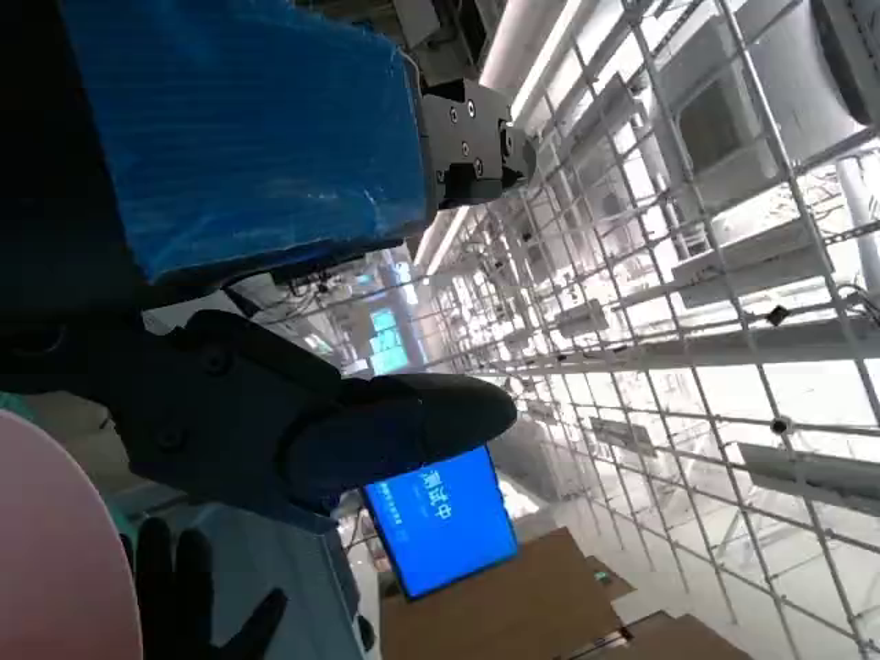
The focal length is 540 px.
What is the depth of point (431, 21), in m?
5.277
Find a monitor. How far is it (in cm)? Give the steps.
Position in the image: (442, 519)
Endpoints: (385, 544), (502, 504)
Apparent span = √((502 − 385)² + (544 − 504)²) = 124 px
True span ≈ 32.8 cm
Depth = focal length × true span / apparent span = 540 × 32.8 / 124 = 142.8 cm
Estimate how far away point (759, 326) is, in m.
2.712
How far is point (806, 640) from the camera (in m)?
2.974
